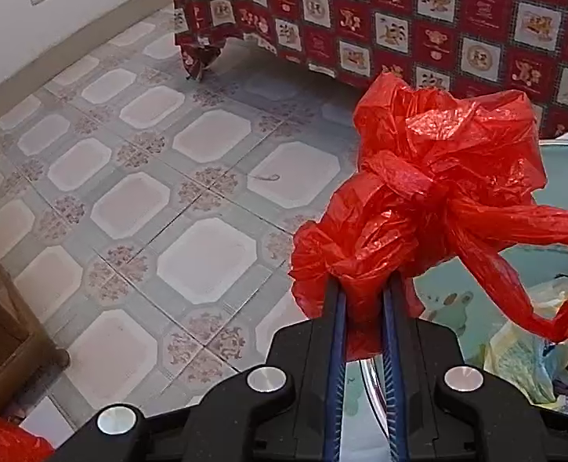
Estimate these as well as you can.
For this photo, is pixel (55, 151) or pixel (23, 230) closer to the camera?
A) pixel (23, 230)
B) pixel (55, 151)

A

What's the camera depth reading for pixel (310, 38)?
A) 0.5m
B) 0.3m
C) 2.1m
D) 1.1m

D

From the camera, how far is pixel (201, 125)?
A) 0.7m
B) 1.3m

B

